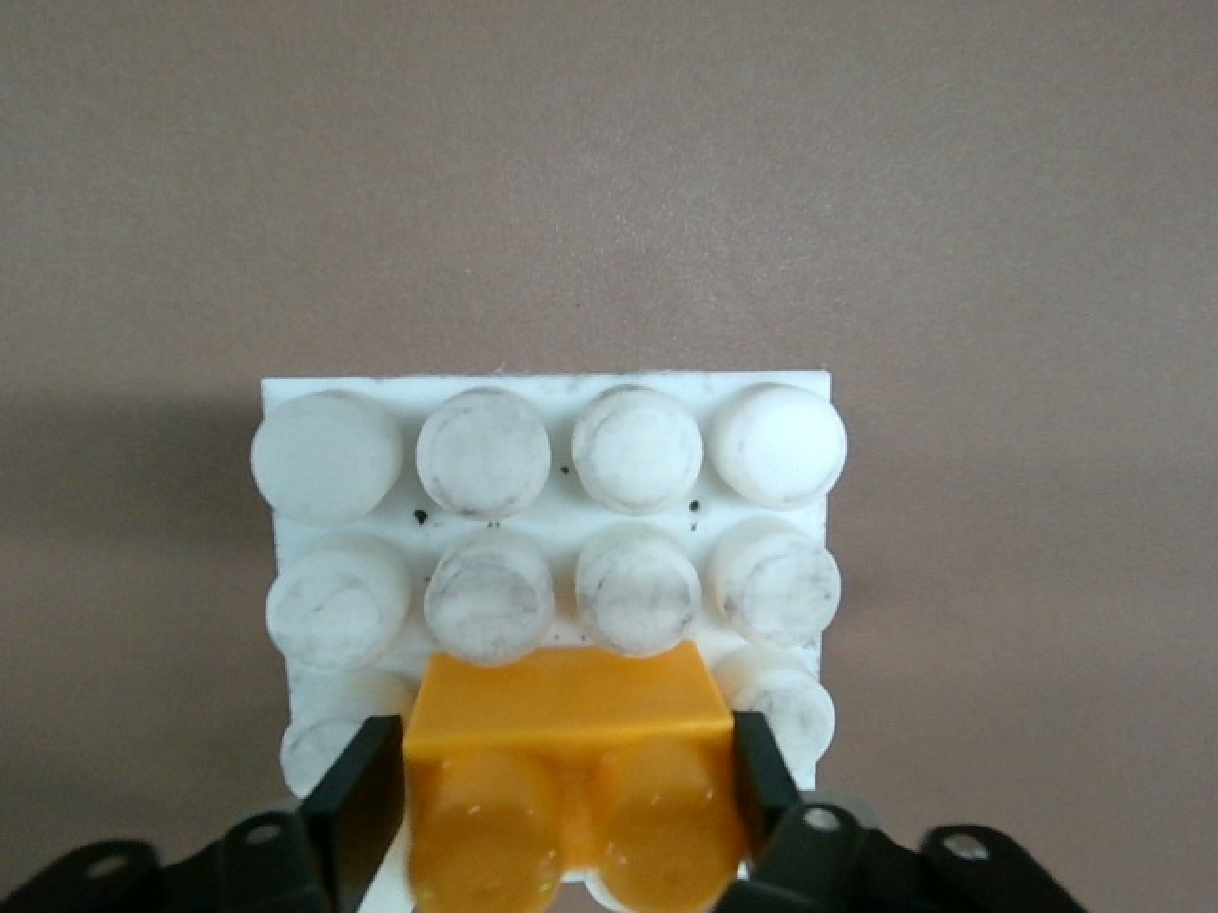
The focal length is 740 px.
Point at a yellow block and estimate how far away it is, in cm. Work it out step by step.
Position in the image: (571, 716)
Endpoints: (409, 786), (736, 775)
Apparent size = sqrt((736 - 409)^2 + (786 - 775)^2) = 327 px
Actual size ≈ 5.9 cm
Distance = focal length * actual size / apparent size = 740 * 5.9 / 327 = 13.4 cm
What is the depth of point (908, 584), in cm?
19.0
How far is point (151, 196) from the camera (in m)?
0.154
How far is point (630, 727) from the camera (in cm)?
13.7
